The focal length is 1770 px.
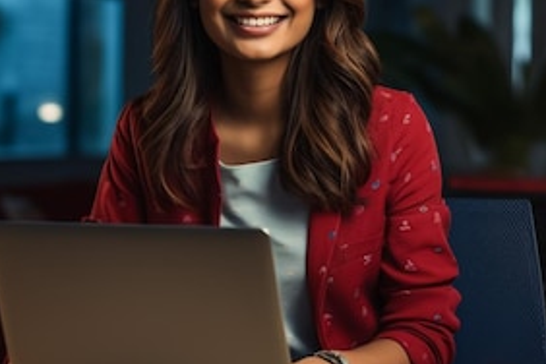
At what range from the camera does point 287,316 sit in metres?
2.40

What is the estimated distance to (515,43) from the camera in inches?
455

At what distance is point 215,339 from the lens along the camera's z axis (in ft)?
5.54

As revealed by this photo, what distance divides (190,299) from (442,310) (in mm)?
717

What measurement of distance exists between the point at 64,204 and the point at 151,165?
5928 mm

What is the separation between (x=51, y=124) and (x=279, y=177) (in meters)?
11.6

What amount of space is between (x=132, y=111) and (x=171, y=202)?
0.17 meters

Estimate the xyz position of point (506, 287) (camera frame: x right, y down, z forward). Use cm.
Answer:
(35, 16, 264)

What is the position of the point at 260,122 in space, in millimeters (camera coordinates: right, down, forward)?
(-18, -83, 2466)

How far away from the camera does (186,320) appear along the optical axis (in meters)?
1.69

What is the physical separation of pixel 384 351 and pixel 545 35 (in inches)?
372

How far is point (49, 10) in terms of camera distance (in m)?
13.8

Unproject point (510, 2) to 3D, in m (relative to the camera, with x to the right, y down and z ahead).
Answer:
(1.57, -1.19, 11.68)

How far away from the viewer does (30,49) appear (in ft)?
44.9

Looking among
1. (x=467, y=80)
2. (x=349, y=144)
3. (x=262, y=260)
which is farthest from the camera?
(x=467, y=80)

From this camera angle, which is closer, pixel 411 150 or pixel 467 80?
pixel 411 150

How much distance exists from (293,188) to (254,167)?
8 cm

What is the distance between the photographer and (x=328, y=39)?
2.42 metres

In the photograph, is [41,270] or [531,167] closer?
[41,270]

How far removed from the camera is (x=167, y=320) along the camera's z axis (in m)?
1.70

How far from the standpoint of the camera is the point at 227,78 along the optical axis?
2.48 m

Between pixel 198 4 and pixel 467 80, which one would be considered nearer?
pixel 198 4

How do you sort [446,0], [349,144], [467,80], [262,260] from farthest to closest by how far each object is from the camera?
[446,0]
[467,80]
[349,144]
[262,260]
